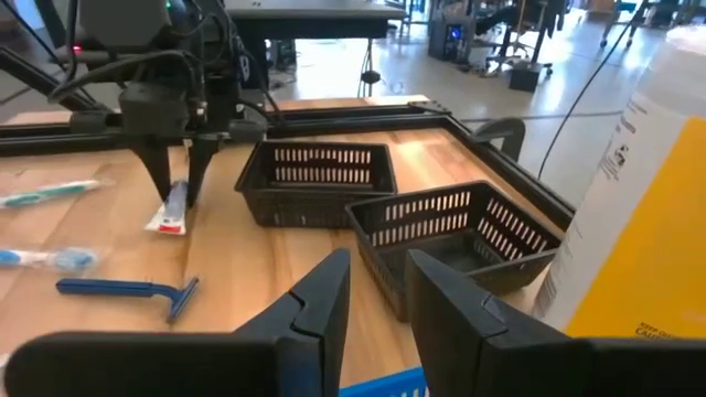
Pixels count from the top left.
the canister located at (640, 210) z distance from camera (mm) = 175
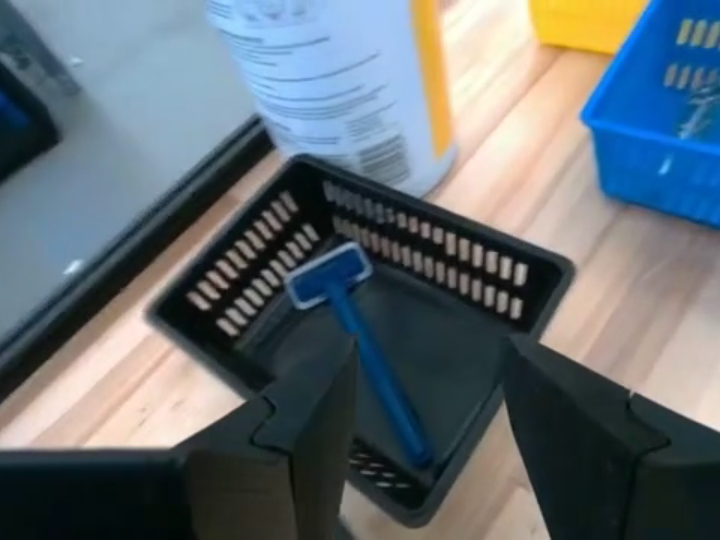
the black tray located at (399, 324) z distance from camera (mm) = 246
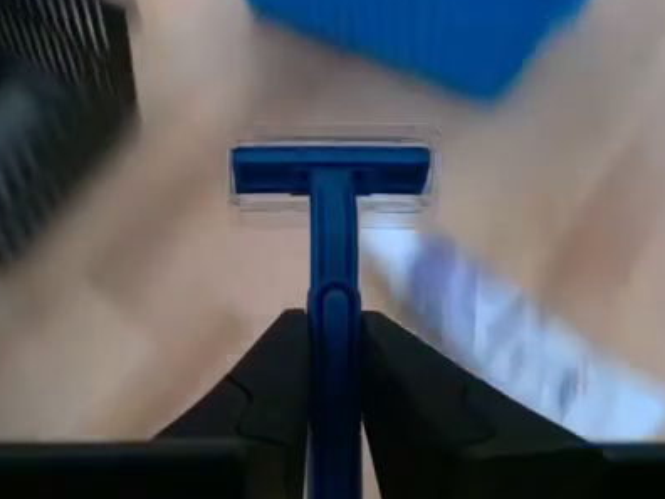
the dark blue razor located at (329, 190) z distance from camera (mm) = 107
